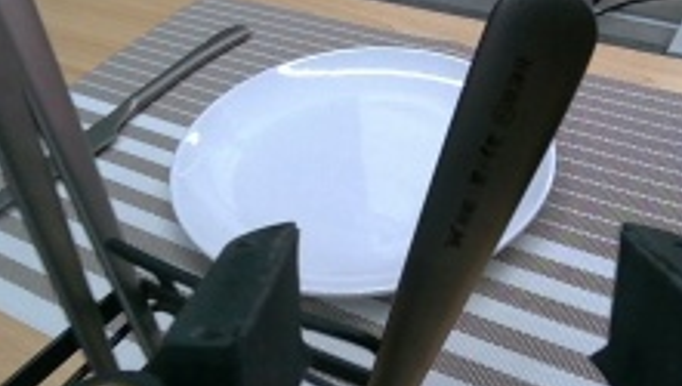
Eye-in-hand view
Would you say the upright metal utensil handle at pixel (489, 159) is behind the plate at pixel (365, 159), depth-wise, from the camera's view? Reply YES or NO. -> NO
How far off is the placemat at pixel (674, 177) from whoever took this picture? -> The placemat at pixel (674, 177) has a depth from the camera of 34.0 centimetres.
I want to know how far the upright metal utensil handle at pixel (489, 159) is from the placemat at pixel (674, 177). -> The distance from the upright metal utensil handle at pixel (489, 159) to the placemat at pixel (674, 177) is 30.0 centimetres.
